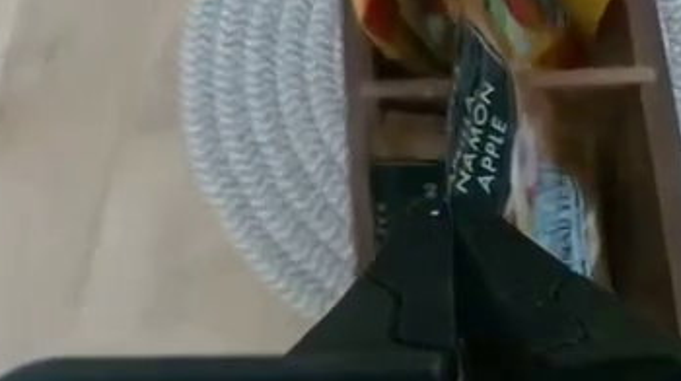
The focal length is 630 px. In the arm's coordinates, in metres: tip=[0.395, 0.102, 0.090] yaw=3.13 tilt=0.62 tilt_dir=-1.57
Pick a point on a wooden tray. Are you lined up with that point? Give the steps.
Wooden tray: at (650, 234)
Spot straight below the gripper: (417, 241)
Offset right in the image ≈ 0.052 m
Offset up in the image ≈ -0.001 m
Image right, in the arm's axes = (cos(yaw), sin(yaw)) = (cos(3.13), sin(3.13)) = (-1.000, 0.012)
Image up, in the arm's axes = (-sin(yaw), cos(yaw)) = (-0.012, -1.000)
Move = offset right × image right + offset up × image up = 0.052 × (-1.000, 0.012) + (-0.001) × (-0.012, -1.000) = (-0.052, 0.002) m
New position = tip + move = (0.395, 0.102) + (-0.052, 0.002) = (0.343, 0.104) m
Distance to move = √((-0.052)² + 0.002²) = 0.052 m
Lined up (within 0.02 m)? 0.052 ≥ 0.02, so no
